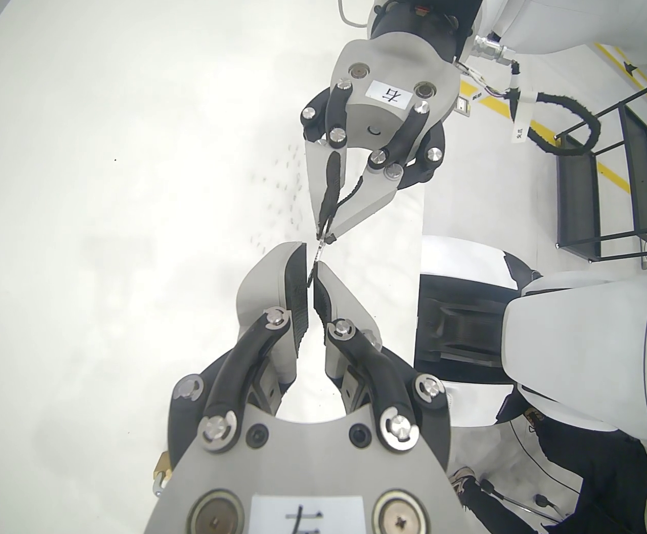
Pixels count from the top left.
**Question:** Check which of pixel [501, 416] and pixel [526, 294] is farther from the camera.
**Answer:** Pixel [501, 416].

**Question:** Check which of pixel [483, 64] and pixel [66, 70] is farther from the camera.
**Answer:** Pixel [483, 64].

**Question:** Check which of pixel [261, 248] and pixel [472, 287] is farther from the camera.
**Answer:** Pixel [472, 287].

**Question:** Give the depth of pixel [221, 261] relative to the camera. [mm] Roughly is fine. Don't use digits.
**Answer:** Two hundred sixty-three millimetres.

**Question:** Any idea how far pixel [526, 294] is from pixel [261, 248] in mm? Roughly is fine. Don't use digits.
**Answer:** Four hundred ninety-one millimetres.

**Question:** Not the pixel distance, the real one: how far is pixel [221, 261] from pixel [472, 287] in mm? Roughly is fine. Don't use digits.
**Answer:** Seven hundred eighty millimetres.

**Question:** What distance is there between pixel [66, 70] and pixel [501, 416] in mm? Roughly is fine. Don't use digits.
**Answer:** One thousand two hundred seventy-nine millimetres.

